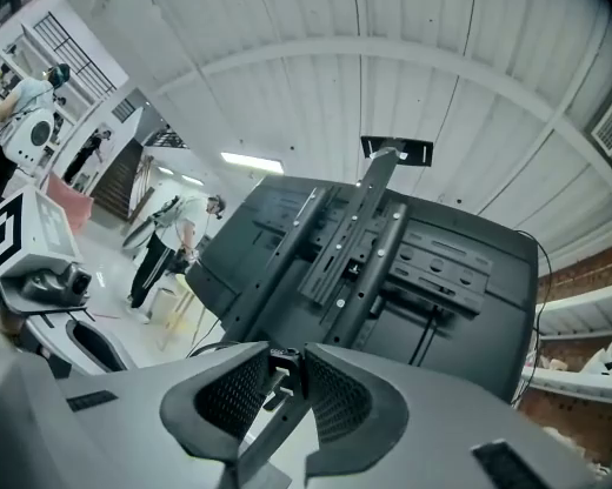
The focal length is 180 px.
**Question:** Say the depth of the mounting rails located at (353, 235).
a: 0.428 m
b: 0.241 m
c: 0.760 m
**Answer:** a

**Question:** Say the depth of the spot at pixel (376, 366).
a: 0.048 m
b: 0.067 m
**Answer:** b

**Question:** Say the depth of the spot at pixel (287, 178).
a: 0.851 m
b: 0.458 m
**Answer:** a

